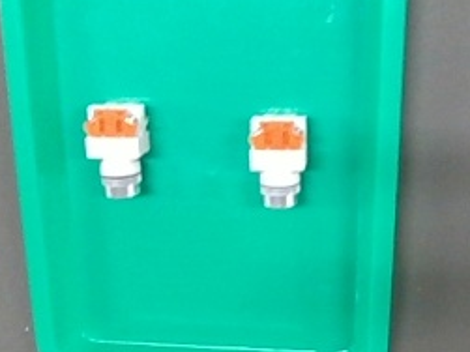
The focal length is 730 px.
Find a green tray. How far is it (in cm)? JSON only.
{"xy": [182, 287], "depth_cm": 55.5}
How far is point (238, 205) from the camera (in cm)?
53.2
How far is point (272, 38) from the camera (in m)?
0.494
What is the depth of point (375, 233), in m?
0.502
